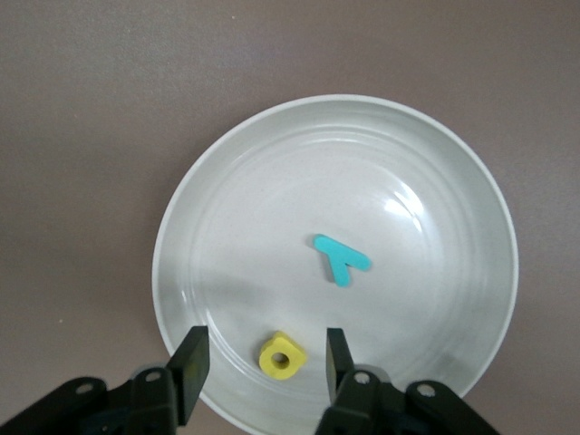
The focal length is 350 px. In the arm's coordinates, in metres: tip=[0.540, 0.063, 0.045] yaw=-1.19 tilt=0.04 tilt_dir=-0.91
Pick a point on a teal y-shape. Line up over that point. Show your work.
Teal y-shape: at (343, 257)
Going straight down, the gripper lands at: (270, 310)
Error right in the image ≈ 0.042 m
Error up in the image ≈ 0.033 m
Image right, in the arm's axes = (cos(yaw), sin(yaw)) = (cos(-1.19), sin(-1.19)) = (0.372, -0.928)
Image up, in the arm's axes = (-sin(yaw), cos(yaw)) = (0.928, 0.372)
Move = error right × image right + error up × image up = 0.042 × (0.372, -0.928) + 0.033 × (0.928, 0.372) = (0.046, -0.027) m
New position = tip + move = (0.540, 0.063) + (0.046, -0.027) = (0.586, 0.036) m
Length of the move = √(0.046² + (-0.027)²) = 0.053 m
Already lined up (within 0.02 m)? 0.053 ≥ 0.02, so no
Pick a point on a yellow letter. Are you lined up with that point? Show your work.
Yellow letter: at (280, 354)
Going straight down, the gripper lands at: (270, 310)
Error right in the image ≈ 0.005 m
Error up in the image ≈ -0.028 m
Image right, in the arm's axes = (cos(yaw), sin(yaw)) = (cos(-1.19), sin(-1.19)) = (0.372, -0.928)
Image up, in the arm's axes = (-sin(yaw), cos(yaw)) = (0.928, 0.372)
Move = error right × image right + error up × image up = 0.005 × (0.372, -0.928) + (-0.028) × (0.928, 0.372) = (-0.024, -0.015) m
New position = tip + move = (0.540, 0.063) + (-0.024, -0.015) = (0.516, 0.048) m
Length of the move = √((-0.024)² + (-0.015)²) = 0.028 m
Lined up (within 0.02 m)? 0.028 ≥ 0.02, so no
